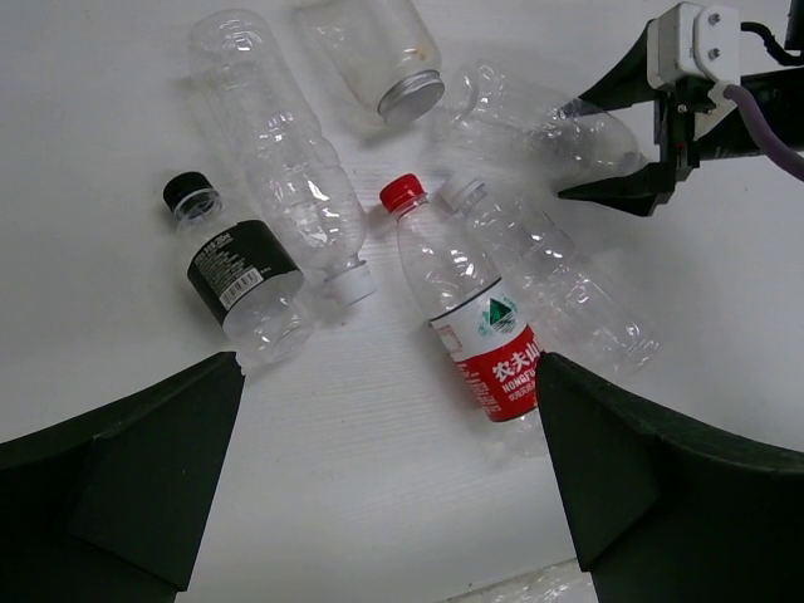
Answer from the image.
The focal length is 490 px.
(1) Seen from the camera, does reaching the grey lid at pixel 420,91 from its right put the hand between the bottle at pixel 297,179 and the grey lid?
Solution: No.
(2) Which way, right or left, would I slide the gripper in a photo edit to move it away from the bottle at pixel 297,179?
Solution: Right.
